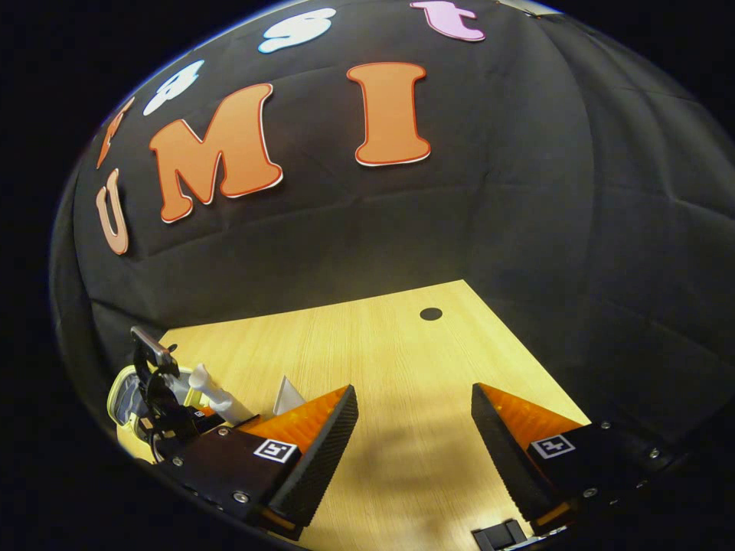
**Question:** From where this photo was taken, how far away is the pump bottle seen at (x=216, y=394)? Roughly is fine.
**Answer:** 26 centimetres.

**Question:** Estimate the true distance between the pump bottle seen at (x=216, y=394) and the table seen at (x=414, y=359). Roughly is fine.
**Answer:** 36 centimetres.

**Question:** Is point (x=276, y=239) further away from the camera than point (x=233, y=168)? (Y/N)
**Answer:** Y.

